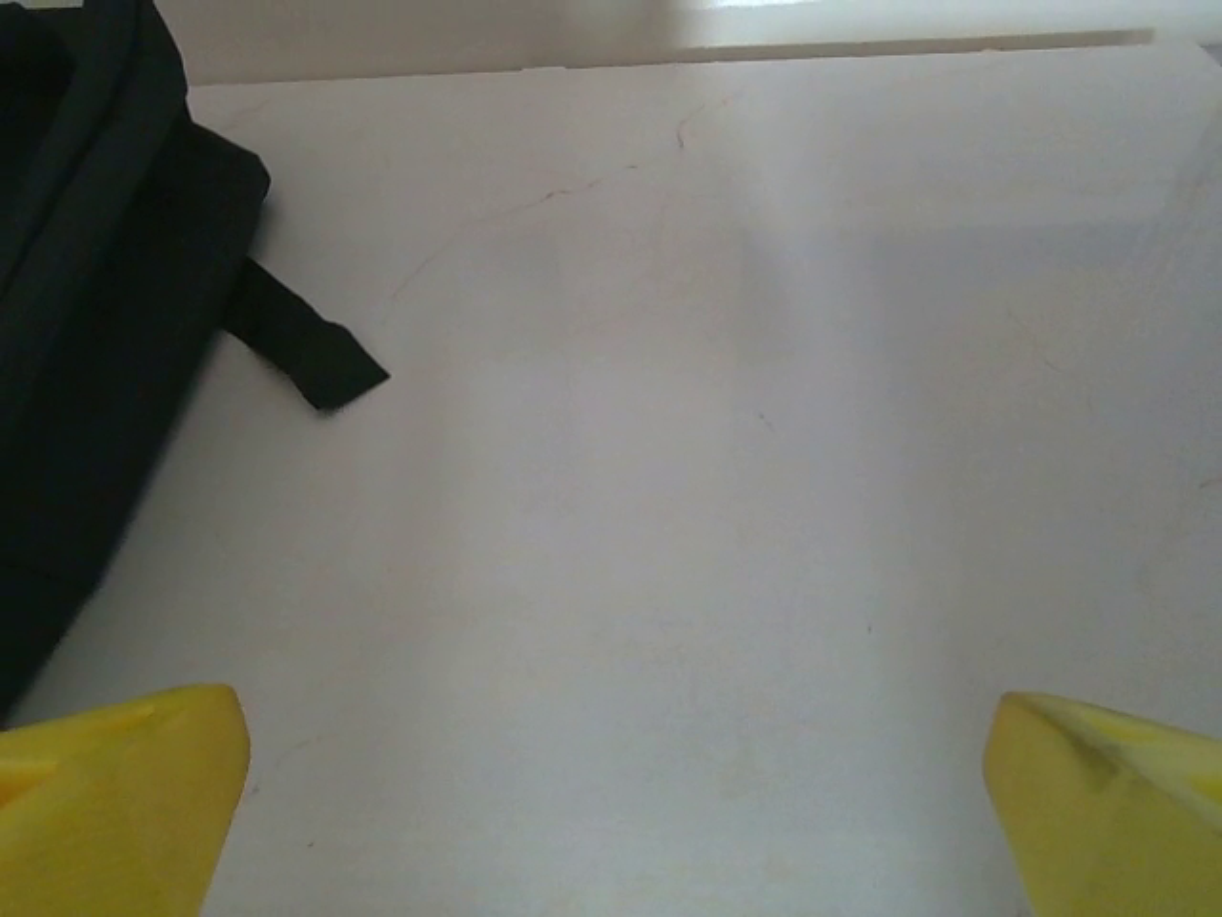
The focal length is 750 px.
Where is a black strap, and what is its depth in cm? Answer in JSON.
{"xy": [316, 352], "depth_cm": 24.6}
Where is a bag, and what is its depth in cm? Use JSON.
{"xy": [128, 205], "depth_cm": 21.3}
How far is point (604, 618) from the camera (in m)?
0.18
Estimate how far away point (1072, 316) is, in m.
0.24
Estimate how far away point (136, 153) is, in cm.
21.9
